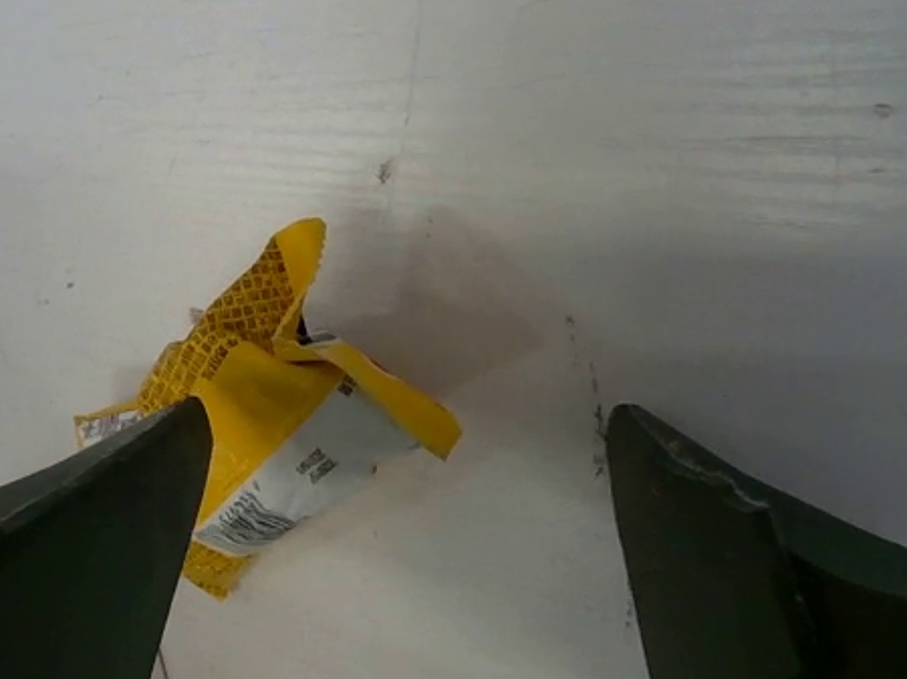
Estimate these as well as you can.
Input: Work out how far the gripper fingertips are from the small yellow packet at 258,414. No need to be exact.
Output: About 1 inch
